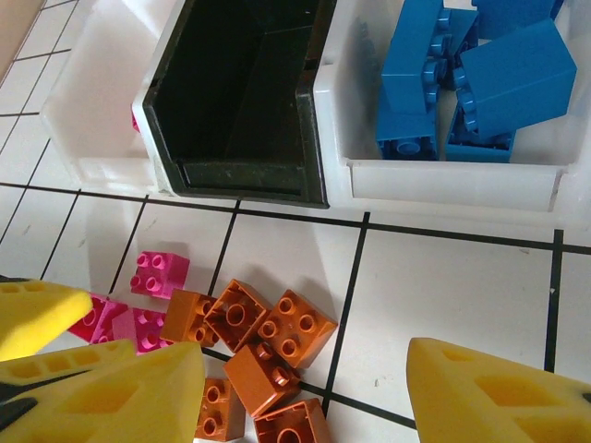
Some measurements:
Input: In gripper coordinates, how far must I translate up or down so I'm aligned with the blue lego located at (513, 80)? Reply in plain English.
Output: The gripper's vertical error to the blue lego located at (513, 80), expressed in its own frame, is 2.3in up.
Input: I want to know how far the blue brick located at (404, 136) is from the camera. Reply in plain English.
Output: The blue brick located at (404, 136) lies at roughly 7.7in from the camera.
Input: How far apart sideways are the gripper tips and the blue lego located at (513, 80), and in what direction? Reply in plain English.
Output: The arm's lateral step to align the jaws with the blue lego located at (513, 80) is 3.6in right.
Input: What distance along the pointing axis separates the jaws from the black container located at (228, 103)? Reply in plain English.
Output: The gripper's remaining advance to be level with the black container is 9.2in.
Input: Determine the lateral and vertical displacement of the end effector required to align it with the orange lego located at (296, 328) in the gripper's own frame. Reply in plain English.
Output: The alignment correction needed for the orange lego located at (296, 328) in the tool frame is 0.1in left and 2.7in down.
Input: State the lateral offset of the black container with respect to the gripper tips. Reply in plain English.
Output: With respect to the gripper tips, the lateral displacement of the black container is 2.2in left.
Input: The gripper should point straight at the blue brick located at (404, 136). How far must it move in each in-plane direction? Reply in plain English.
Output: Pointing the fingers straight at the blue brick located at (404, 136) calls for a shift of 2.2in right and 1.1in up.
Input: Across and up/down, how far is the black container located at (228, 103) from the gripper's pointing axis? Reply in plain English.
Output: The in-plane displacement from the gripper axis to the black container located at (228, 103) amounts to 2.2in left and 1.2in up.
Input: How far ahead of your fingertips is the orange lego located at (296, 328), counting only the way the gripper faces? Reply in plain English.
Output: To be level with the orange lego located at (296, 328), the gripper must still advance 3.4in.
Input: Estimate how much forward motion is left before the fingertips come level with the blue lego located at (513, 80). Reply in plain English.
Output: The approach-axis offset between the TCP and the blue lego located at (513, 80) is 4.0in.
